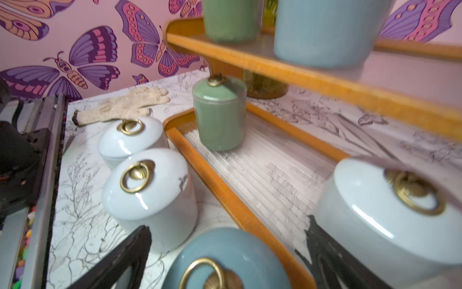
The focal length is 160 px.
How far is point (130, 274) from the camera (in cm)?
8.2
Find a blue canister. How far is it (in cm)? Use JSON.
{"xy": [326, 31], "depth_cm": 11.3}
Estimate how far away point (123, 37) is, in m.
0.515
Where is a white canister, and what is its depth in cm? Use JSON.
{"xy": [148, 196], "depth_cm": 12.9}
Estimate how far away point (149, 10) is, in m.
0.522
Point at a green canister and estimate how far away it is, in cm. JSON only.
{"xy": [219, 92], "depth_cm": 21.3}
